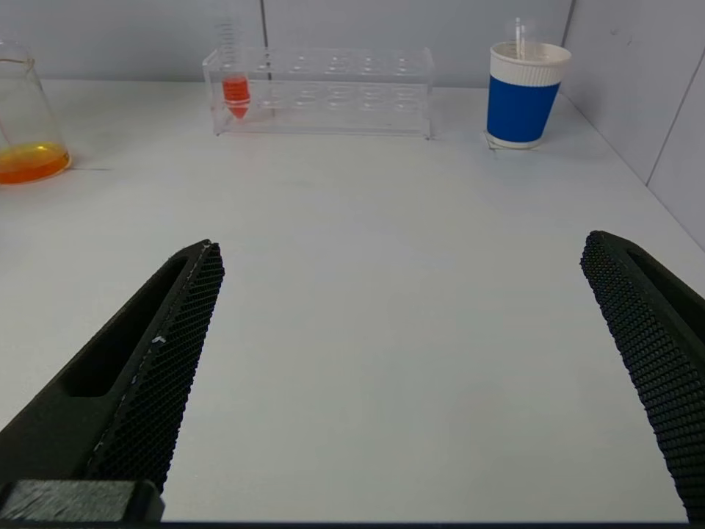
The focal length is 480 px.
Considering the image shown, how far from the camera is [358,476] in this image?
0.217 metres

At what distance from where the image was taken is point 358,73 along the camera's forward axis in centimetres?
66.5

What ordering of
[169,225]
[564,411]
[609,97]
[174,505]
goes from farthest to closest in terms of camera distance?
[609,97] → [169,225] → [564,411] → [174,505]

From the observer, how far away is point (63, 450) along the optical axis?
6.9 centimetres

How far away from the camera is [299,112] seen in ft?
1.775

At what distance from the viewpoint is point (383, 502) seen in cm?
20.8

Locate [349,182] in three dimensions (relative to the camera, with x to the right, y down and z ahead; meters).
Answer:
(-0.002, -0.074, 0.437)

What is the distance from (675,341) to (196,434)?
0.709 feet

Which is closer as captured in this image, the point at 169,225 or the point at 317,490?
the point at 317,490

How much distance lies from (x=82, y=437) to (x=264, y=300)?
0.243 metres

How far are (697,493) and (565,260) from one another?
0.292m

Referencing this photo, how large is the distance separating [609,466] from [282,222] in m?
0.275

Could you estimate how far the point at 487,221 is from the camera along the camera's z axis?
1.266 feet

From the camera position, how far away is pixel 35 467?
0.218 feet

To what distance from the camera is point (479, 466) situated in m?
0.221

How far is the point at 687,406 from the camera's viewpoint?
78 millimetres

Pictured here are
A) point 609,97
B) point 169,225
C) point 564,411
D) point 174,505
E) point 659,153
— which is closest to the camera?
point 174,505

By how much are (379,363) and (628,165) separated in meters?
0.358

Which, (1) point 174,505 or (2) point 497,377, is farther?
(2) point 497,377

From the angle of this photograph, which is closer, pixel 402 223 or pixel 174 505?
pixel 174 505

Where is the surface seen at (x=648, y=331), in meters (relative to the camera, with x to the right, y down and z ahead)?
(0.057, 0.013, 0.090)

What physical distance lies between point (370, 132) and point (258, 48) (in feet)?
0.812

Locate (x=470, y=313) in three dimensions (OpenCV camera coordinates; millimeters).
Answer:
(75, 31, 303)
